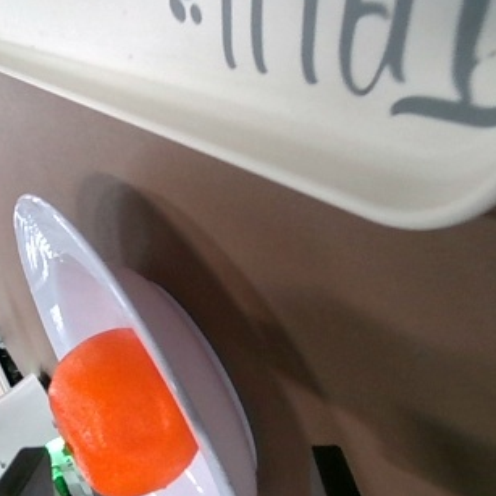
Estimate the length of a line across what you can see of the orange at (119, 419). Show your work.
Physical size ≈ 6.5 cm
Endpoints: (78, 345), (159, 489)
Apparent size = √((159 − 78)² + (489 − 345)²) = 165 px
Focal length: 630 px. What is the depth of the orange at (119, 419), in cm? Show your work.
Depth = focal length × physical size / apparent size = 630 × 6.5 / 165 = 24.8 cm
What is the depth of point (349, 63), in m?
0.116
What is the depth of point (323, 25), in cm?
11.8
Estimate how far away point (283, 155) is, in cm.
13.7
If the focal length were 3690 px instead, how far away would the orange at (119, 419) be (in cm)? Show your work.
Depth = focal length × physical size / apparent size = 3690 × 6.5 / 165 = 145.4 cm
